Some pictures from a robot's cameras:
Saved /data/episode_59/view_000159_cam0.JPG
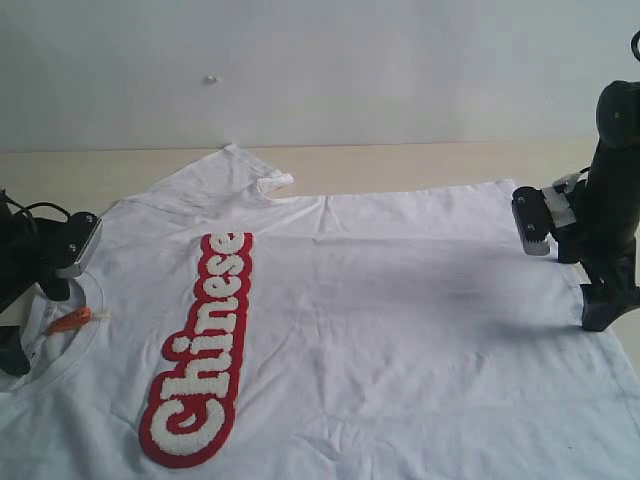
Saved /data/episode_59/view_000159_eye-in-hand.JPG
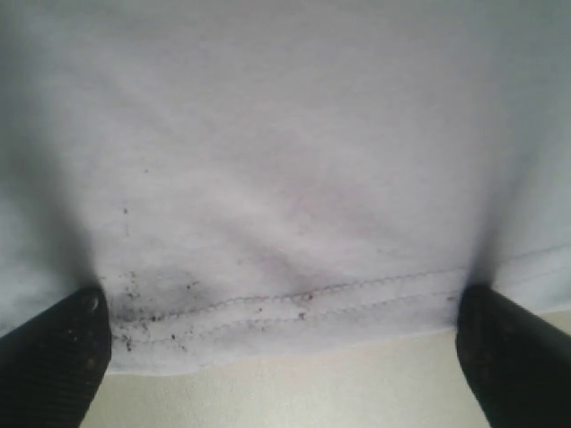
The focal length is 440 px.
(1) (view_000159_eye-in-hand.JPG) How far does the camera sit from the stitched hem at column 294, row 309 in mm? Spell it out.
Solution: one hundred twenty-two millimetres
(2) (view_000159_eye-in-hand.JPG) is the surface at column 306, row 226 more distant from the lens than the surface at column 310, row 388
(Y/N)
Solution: N
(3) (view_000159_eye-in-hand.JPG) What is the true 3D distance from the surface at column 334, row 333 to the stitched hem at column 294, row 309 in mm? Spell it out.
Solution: thirteen millimetres
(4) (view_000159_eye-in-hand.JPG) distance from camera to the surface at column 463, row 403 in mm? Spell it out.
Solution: one hundred forty-two millimetres
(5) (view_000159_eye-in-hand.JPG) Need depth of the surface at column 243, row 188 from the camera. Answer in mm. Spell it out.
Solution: one hundred five millimetres
